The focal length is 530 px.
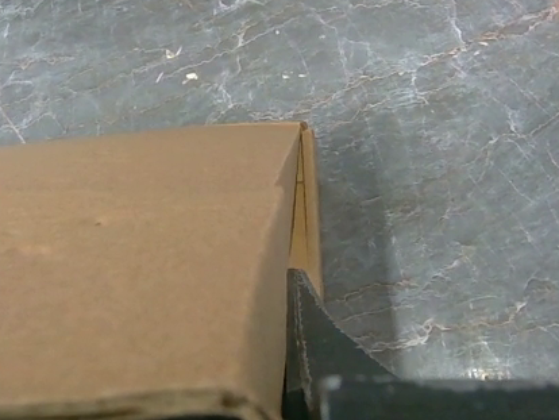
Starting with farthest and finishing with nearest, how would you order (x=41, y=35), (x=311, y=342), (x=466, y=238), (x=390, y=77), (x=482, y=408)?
(x=41, y=35) → (x=390, y=77) → (x=466, y=238) → (x=311, y=342) → (x=482, y=408)

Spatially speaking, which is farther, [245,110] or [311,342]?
[245,110]

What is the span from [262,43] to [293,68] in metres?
0.029

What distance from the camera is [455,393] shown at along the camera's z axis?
3.3cm

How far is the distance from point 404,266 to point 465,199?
0.050m

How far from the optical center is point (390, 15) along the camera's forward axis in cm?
32.4

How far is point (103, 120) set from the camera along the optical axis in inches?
14.09

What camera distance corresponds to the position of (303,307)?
0.112 m

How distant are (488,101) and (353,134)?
0.078 metres

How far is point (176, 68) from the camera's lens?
354 mm

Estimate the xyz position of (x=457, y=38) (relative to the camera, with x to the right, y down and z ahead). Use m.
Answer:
(0.105, -0.102, 0.310)

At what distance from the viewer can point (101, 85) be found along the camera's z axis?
1.200 feet

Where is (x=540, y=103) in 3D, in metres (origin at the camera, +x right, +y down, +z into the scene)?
(0.145, -0.059, 0.289)

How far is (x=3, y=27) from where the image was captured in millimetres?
402

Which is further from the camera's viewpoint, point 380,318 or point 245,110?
point 245,110

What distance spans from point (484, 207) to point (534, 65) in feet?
0.289

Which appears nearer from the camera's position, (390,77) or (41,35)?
(390,77)

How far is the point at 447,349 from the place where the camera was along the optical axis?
27.1 centimetres

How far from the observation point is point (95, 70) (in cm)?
37.0

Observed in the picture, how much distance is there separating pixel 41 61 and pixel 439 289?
0.317m

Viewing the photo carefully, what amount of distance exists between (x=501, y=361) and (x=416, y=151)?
12.0cm

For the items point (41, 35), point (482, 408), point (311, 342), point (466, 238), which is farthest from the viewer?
point (41, 35)

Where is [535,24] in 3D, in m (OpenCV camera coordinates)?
(0.148, -0.107, 0.300)
